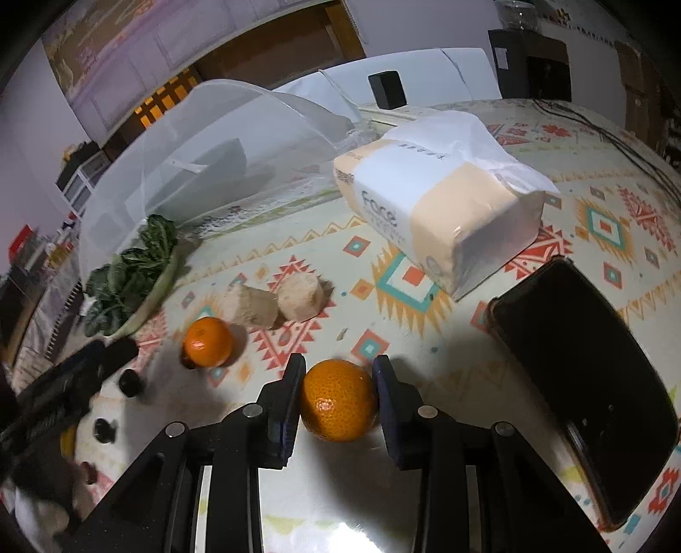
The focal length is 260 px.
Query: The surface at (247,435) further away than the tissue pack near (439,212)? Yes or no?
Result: No.
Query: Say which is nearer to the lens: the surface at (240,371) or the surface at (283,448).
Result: surface at (283,448)
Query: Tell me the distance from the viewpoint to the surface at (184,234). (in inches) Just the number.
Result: 12.3
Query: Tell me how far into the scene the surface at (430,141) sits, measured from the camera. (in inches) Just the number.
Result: 5.7
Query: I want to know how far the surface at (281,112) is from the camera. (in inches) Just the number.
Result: 8.9
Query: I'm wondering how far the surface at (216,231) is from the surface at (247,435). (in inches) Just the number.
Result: 11.8
